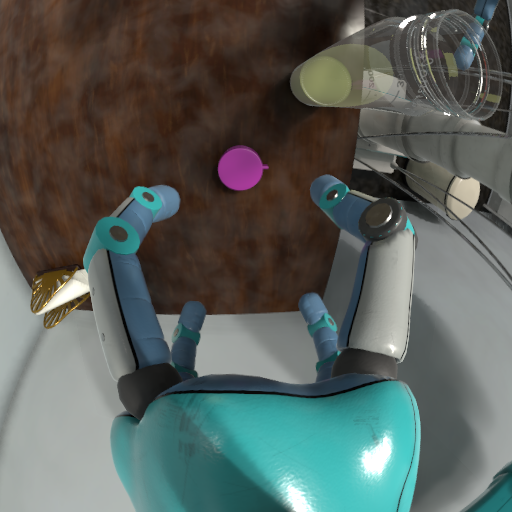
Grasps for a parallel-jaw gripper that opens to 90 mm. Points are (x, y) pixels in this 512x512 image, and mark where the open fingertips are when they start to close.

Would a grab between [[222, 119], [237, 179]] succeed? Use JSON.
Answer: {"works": false, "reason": "finger_hits_object"}

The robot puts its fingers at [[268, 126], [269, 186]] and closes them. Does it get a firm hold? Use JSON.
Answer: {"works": false, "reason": "slips"}

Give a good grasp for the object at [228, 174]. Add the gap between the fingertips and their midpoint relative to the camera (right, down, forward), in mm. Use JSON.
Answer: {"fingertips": [[239, 194], [241, 135]], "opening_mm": 76, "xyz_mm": [-19, -109, 269]}

